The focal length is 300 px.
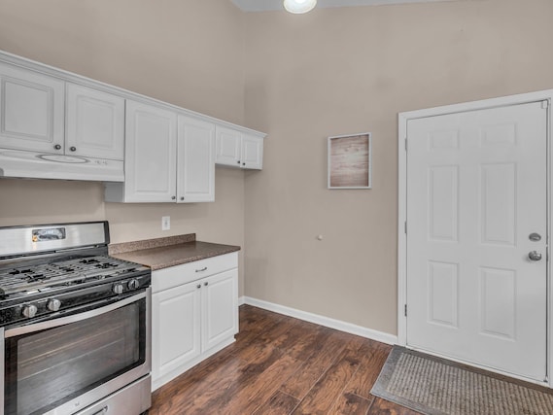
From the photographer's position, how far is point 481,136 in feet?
8.18

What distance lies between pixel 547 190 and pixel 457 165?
1.94ft

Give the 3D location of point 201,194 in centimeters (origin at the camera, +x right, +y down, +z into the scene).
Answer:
(-69, -12, 277)

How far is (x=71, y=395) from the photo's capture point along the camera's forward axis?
155 centimetres

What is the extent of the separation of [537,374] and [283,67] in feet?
11.7

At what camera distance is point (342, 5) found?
3064 mm

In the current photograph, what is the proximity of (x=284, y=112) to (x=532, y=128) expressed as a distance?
2.19 meters

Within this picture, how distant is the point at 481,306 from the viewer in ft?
8.32

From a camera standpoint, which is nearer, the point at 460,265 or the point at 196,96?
the point at 460,265

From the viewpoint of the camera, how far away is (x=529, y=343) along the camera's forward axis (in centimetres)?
237

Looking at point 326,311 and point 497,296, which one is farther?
point 326,311

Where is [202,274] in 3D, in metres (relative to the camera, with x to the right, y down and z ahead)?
(-0.60, 0.55, 2.45)

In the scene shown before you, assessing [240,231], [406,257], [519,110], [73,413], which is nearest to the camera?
[73,413]

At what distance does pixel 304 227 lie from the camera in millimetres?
3404

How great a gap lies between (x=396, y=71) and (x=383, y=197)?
1162 mm

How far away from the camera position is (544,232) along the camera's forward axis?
7.55ft

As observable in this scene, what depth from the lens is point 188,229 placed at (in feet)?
10.2

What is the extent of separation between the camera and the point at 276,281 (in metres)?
3.60

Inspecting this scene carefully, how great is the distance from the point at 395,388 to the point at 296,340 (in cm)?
96

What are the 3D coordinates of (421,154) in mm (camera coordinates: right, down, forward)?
(1263, -467, 2723)

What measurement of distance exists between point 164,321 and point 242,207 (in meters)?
1.89

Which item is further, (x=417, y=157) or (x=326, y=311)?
(x=326, y=311)

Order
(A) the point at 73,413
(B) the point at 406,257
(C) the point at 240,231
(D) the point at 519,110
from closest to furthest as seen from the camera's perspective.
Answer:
(A) the point at 73,413, (D) the point at 519,110, (B) the point at 406,257, (C) the point at 240,231
